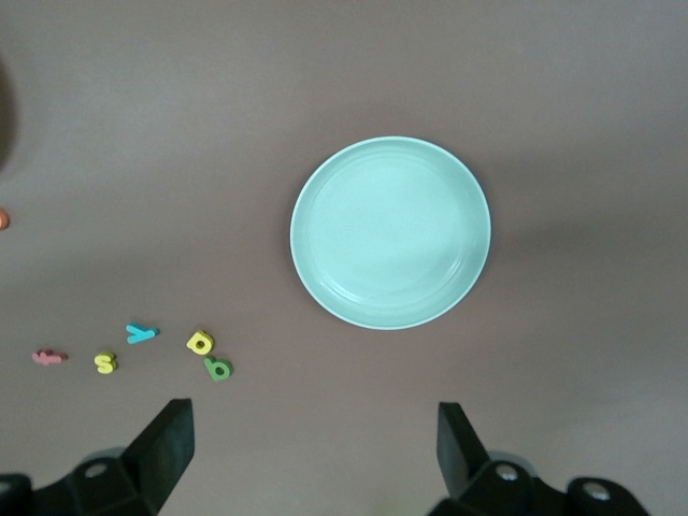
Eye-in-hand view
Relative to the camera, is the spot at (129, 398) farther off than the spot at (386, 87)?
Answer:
yep
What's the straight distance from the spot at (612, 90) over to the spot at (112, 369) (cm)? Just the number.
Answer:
60.8
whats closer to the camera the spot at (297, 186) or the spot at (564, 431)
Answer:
spot at (297, 186)
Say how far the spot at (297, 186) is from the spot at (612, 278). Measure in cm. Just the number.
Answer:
35.2
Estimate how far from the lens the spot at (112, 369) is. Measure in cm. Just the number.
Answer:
48.7
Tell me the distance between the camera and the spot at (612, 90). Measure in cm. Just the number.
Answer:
38.7
